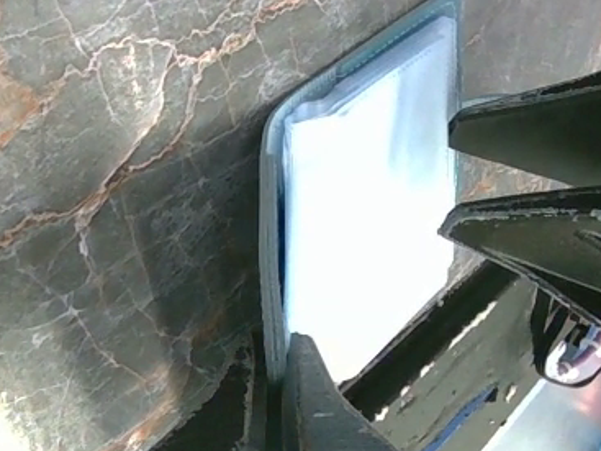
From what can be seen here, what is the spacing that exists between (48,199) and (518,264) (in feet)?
0.44

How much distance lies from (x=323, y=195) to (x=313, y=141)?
18mm

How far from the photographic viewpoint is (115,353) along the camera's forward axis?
0.16 meters

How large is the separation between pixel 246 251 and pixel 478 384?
0.731 ft

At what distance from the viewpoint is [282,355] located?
0.421 ft

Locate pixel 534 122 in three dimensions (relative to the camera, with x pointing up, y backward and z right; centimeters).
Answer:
(3.0, -21.3, 6.9)

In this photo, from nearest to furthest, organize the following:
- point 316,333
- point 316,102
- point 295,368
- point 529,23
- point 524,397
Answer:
point 295,368 < point 316,102 < point 316,333 < point 529,23 < point 524,397

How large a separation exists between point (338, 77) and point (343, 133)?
0.01 m

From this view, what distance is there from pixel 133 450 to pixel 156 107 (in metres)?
0.09

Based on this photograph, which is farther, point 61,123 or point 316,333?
point 316,333

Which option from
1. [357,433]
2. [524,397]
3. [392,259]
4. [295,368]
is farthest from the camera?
[524,397]

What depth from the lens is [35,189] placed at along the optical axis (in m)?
0.13

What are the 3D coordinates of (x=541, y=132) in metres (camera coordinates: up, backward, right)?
(0.028, -0.216, 0.072)

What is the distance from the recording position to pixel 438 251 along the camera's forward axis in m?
0.27

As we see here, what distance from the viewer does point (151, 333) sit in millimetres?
167

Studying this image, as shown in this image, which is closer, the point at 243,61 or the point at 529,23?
the point at 243,61

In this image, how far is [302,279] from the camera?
0.20 m

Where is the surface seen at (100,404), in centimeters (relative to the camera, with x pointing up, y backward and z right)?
(-4.1, -16.1, -4.6)

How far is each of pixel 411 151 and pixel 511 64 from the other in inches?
2.91

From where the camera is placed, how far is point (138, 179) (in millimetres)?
148

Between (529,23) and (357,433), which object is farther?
(529,23)

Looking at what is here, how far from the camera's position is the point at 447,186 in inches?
9.87

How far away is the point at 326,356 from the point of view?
227 mm
